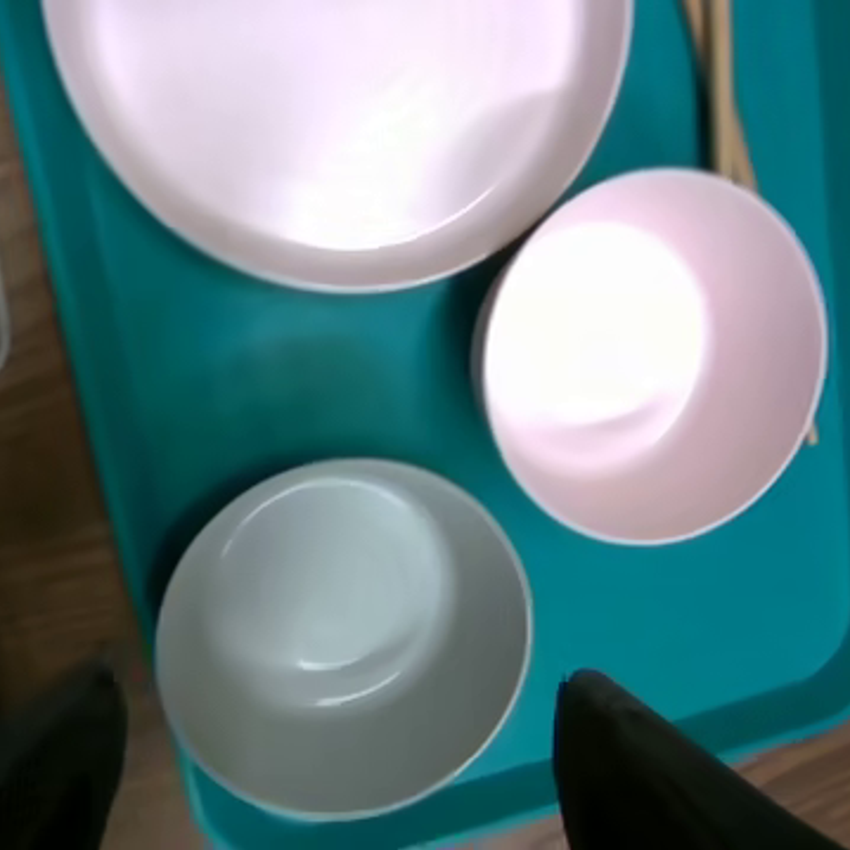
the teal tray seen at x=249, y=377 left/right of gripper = left
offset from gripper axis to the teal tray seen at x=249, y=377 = left: 3 cm, then down: 3 cm
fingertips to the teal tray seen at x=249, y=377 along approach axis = 18 cm
